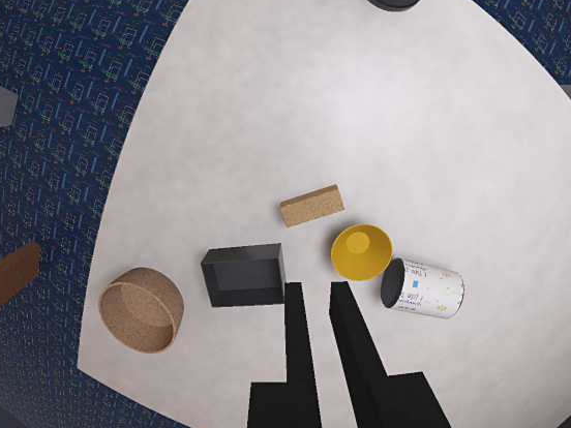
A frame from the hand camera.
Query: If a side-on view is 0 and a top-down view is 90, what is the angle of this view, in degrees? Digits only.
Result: 72
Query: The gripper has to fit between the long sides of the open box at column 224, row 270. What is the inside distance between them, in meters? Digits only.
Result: 0.07
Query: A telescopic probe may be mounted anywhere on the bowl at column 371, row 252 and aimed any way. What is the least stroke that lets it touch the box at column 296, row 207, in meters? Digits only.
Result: 0.02
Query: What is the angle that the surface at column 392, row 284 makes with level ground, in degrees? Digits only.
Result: 90
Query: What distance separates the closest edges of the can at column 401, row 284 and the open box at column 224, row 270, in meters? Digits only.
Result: 0.14
